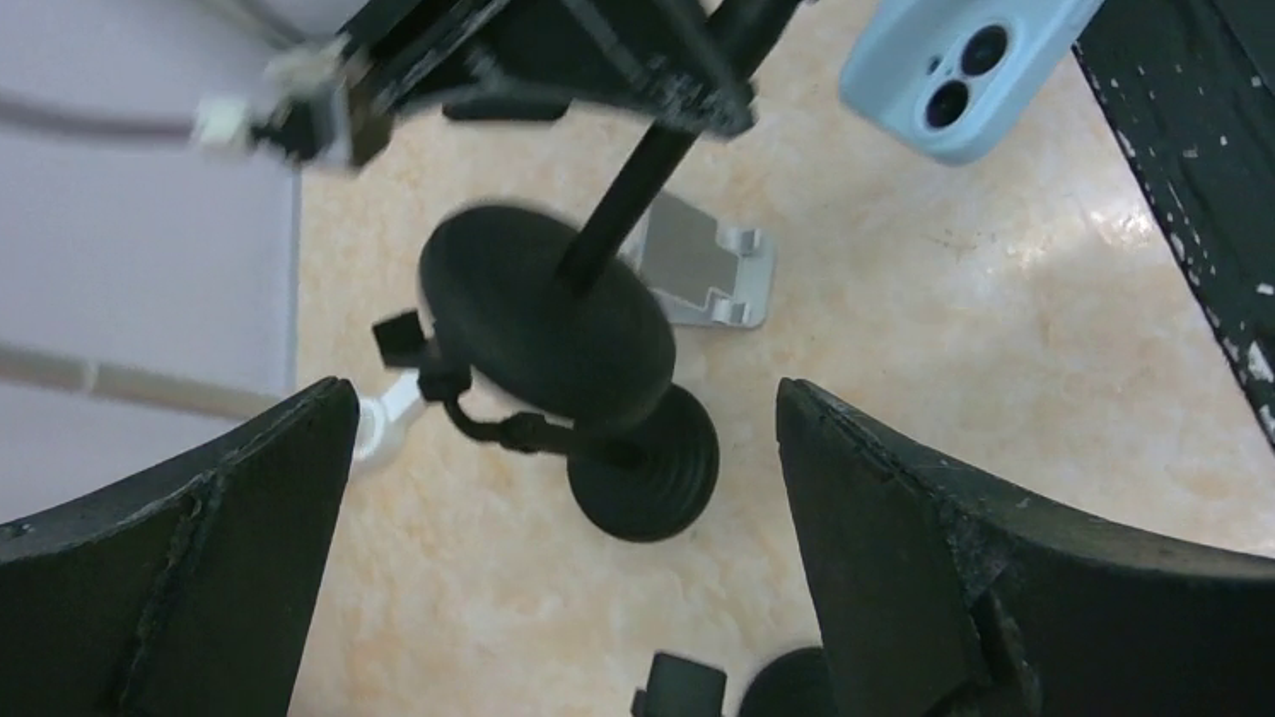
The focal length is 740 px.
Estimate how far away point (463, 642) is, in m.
0.557
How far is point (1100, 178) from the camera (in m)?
0.401
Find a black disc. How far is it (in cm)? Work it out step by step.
Pixel: (574, 350)
Edges: (431, 239), (664, 390)
Apparent size = √((664 - 431)² + (390 - 239)²) = 278 px
True size ≈ 10.8 cm
Distance = focal length × true size / apparent size = 740 × 10.8 / 278 = 28.7 cm
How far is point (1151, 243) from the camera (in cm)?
38.0
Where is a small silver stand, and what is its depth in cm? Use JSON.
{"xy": [698, 256], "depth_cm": 47.1}
